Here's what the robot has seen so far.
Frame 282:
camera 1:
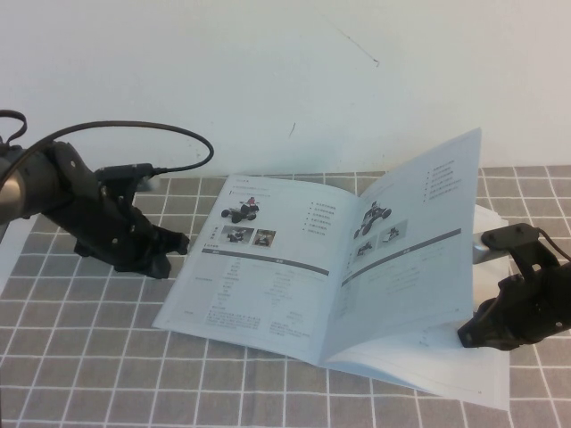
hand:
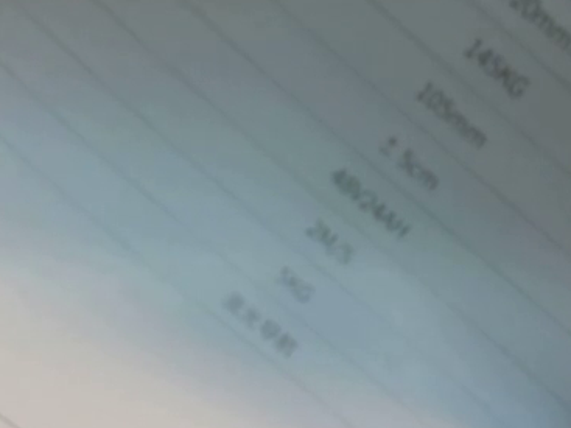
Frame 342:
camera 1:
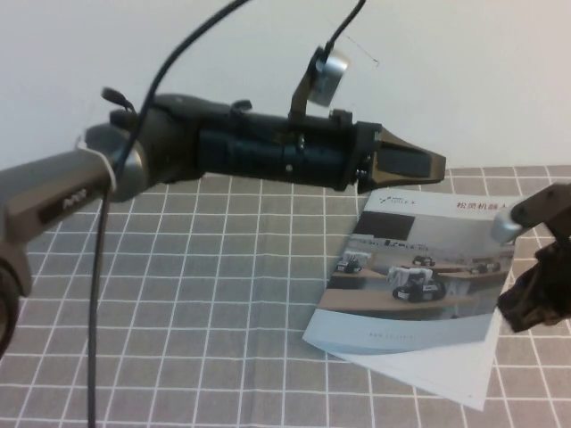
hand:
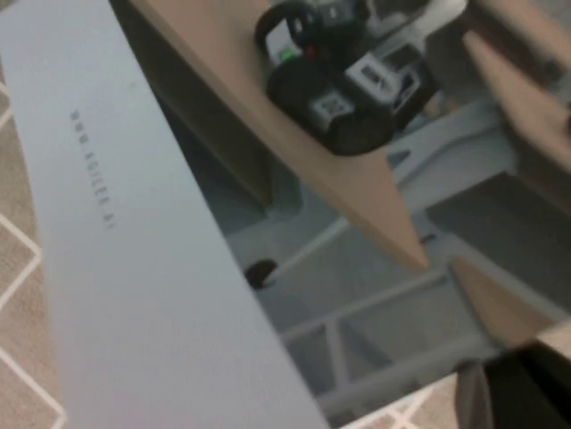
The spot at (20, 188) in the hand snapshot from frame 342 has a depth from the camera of 23 centimeters.
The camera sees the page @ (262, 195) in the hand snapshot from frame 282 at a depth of 12 centimeters.
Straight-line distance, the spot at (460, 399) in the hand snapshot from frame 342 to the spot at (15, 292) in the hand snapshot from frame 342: 18 centimeters.
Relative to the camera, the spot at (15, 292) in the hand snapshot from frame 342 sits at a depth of 23 centimeters.
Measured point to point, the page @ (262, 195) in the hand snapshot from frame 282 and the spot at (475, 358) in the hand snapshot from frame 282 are 4 centimeters apart.
